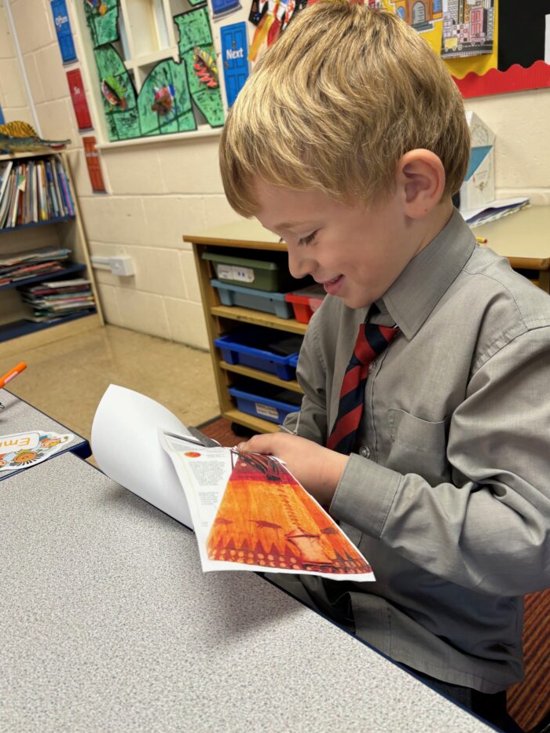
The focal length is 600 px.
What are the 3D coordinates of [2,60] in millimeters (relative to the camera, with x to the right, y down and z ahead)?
(-1568, -1766, 3430)

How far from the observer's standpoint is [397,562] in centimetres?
70

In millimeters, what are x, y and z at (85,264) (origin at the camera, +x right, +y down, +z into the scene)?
(-1163, -626, 3654)

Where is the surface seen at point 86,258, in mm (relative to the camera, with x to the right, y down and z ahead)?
(-1141, -653, 3615)

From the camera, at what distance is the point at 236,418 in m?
2.20

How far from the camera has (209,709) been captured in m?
0.42

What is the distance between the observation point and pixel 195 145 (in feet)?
8.58

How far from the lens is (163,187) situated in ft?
9.44

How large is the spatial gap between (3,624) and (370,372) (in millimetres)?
470

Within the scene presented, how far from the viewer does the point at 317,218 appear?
0.63 meters

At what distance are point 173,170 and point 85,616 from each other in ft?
8.35

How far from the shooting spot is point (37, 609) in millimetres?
540

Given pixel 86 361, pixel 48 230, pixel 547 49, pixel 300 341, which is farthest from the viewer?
pixel 48 230

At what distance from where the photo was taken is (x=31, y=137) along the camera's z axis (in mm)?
3322

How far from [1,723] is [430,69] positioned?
69cm

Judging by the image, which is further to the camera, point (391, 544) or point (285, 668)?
point (391, 544)

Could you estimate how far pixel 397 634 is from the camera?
667 millimetres

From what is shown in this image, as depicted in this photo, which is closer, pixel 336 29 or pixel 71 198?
pixel 336 29

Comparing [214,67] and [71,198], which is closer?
[214,67]

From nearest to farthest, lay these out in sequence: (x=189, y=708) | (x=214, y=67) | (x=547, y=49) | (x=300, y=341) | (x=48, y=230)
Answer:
(x=189, y=708), (x=547, y=49), (x=300, y=341), (x=214, y=67), (x=48, y=230)

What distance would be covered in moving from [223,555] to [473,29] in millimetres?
1568

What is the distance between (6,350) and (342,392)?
3.10 meters

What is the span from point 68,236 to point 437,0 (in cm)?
277
